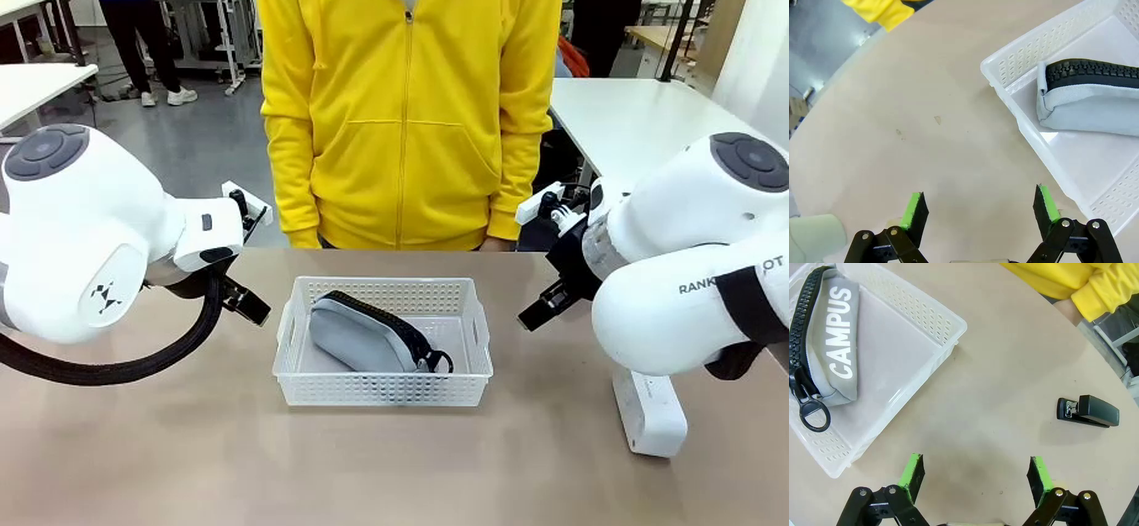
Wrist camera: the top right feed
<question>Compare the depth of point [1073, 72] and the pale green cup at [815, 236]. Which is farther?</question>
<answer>the pale green cup at [815, 236]</answer>
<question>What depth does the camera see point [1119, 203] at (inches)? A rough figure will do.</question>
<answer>about 7 in</answer>
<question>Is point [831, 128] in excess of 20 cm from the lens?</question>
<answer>yes</answer>
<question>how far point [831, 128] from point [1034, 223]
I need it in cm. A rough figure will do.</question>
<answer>about 36 cm</answer>
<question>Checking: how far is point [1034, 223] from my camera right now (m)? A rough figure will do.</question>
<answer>about 0.23 m</answer>
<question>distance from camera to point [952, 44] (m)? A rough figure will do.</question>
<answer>about 0.27 m</answer>
